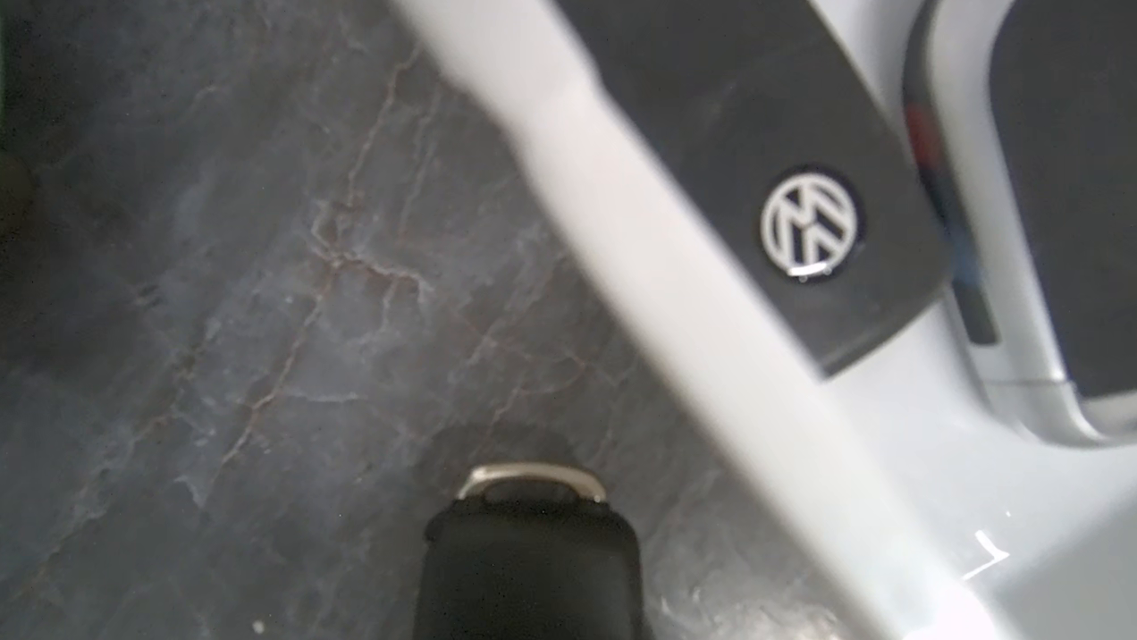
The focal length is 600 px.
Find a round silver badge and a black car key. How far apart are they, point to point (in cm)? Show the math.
Round silver badge: at (807, 208), depth ≈ 7.6 cm
Black car key: at (729, 74), depth ≈ 7.6 cm
Difference in the image plane ≈ 1.9 cm
Depth difference = 7.6 - 7.6 = 0.0 cm
Straight-line distance = sqrt(difference in the image plane^2 + depth difference^2) = sqrt(1.9^2 + 0.0^2) = 1.9 cm
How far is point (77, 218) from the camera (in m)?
0.098
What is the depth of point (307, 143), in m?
0.097
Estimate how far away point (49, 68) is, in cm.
9.7
